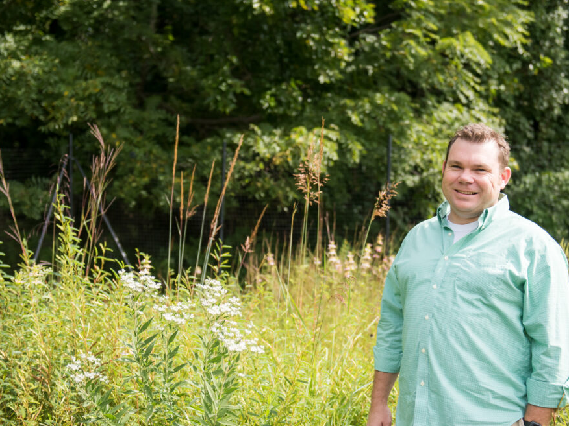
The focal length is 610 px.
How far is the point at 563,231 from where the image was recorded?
9.90m

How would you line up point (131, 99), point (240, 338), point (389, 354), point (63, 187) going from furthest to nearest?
point (131, 99) > point (63, 187) > point (240, 338) > point (389, 354)

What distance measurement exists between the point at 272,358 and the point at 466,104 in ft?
26.4

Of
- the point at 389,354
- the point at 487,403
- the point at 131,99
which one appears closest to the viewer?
the point at 487,403

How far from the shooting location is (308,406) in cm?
284

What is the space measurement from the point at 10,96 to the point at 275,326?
639cm

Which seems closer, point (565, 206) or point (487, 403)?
point (487, 403)

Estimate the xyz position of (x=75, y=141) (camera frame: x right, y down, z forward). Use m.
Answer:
(-3.41, -1.17, 10.07)

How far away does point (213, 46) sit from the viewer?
9.44 m

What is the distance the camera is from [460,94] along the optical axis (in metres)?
9.13

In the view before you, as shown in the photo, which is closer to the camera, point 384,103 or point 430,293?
point 430,293

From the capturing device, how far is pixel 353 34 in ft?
30.7

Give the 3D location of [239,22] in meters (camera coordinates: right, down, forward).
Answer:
(-0.65, -2.76, 8.88)

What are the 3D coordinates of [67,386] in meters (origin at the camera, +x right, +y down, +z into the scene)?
(-0.90, 0.72, 2.54)

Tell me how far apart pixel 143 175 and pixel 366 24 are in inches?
183

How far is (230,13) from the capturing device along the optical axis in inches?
358

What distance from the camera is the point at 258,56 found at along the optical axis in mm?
9565

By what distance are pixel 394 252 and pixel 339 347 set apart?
4810 millimetres

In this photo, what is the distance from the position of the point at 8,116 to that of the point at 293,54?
14.2ft

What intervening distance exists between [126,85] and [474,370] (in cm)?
806

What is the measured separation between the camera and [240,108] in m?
10.5

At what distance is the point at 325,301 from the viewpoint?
172 inches

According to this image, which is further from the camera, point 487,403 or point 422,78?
point 422,78
